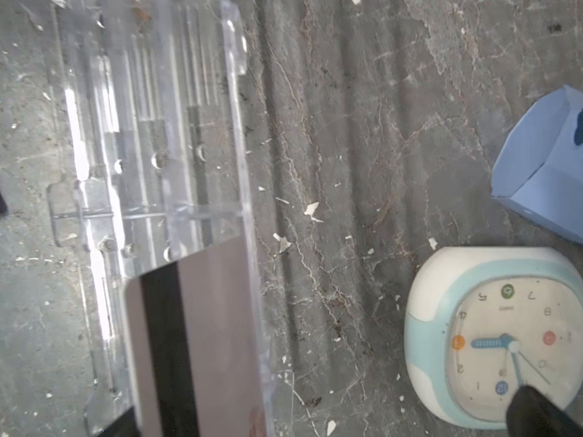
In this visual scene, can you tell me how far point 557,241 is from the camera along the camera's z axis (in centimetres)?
18.9

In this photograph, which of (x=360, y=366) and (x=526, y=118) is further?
(x=360, y=366)

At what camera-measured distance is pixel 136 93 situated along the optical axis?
0.630ft

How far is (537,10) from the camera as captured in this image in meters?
0.175

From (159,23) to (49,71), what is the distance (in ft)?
0.193

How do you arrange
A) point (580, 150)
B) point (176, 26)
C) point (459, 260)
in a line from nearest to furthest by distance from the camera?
1. point (580, 150)
2. point (459, 260)
3. point (176, 26)

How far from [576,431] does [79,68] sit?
0.239 metres

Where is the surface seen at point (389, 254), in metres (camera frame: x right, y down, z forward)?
(0.059, 0.021, 0.196)

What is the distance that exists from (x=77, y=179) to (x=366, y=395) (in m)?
0.198

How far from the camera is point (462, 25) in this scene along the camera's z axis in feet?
0.586

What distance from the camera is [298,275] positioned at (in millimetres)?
200

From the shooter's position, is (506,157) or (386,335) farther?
(386,335)

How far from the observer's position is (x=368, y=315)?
7.90 inches

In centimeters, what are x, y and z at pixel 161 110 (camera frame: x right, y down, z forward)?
(-6.7, -5.4, 19.3)

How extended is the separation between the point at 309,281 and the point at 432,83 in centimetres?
12.9

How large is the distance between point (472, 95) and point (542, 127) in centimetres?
4.8

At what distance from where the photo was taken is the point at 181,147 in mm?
194

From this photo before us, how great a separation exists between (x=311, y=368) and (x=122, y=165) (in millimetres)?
150

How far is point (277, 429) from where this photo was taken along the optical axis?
211mm

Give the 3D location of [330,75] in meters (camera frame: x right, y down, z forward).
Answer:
(0.022, -0.074, 0.186)

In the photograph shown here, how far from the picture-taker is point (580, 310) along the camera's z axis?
16.1 centimetres

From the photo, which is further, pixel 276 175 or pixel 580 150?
pixel 276 175

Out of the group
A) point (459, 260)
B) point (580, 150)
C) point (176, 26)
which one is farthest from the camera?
point (176, 26)
